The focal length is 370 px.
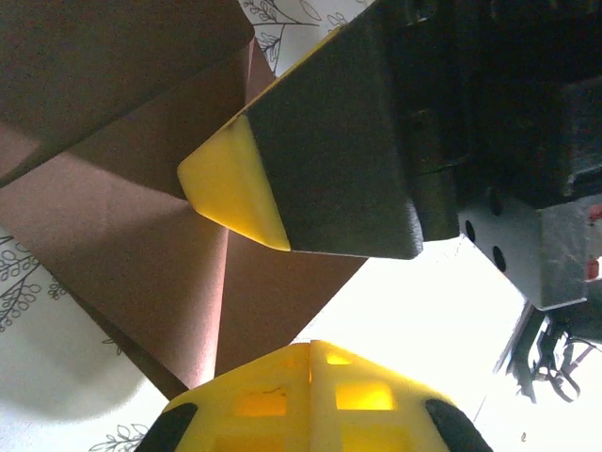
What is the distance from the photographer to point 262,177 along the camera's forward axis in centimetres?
8.6

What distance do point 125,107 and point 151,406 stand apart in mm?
89

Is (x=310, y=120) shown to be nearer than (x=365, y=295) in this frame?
Yes

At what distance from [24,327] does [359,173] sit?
90 mm

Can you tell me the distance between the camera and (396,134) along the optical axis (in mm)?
80

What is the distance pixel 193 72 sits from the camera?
0.377 feet

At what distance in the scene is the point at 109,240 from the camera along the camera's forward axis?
102mm

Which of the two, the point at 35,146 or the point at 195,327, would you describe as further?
the point at 195,327

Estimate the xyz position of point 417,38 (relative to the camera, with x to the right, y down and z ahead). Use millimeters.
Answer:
(24, -40, 77)

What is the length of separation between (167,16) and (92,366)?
104 millimetres

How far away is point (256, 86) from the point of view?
130mm

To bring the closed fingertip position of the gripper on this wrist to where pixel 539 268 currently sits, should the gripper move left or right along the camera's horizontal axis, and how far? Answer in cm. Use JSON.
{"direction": "right", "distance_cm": 4.5}

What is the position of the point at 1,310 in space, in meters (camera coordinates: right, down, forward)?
(-0.073, 0.020, 0.087)

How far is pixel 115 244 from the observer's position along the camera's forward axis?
102 mm

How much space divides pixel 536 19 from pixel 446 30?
1.7cm

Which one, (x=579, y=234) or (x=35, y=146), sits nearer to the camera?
(x=579, y=234)

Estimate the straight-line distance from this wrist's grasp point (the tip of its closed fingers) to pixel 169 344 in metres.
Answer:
0.048

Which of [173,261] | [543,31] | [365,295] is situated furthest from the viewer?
[365,295]

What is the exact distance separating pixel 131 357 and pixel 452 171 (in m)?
0.103

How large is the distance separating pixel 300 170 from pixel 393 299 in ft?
0.409

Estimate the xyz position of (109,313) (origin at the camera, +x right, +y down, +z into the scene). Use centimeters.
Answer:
(-5.5, 2.4, 10.2)

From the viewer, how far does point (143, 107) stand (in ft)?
0.346

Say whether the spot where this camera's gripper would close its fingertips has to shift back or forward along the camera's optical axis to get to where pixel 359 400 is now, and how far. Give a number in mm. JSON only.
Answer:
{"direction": "back", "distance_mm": 20}

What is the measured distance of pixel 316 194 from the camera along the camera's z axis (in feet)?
0.283

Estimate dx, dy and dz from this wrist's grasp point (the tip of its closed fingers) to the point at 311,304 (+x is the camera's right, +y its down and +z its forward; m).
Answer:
(0.001, -0.002, 0.058)

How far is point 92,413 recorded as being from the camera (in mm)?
100

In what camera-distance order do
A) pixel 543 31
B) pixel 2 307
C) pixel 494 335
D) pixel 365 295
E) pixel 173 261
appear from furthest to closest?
pixel 494 335 → pixel 365 295 → pixel 173 261 → pixel 2 307 → pixel 543 31
